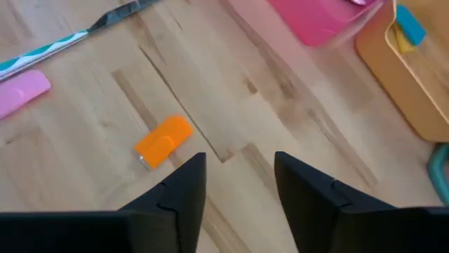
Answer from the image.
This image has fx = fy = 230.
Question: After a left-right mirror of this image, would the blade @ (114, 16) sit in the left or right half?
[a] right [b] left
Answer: [a]

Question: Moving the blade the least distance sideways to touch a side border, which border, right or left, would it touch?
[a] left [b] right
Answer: [a]

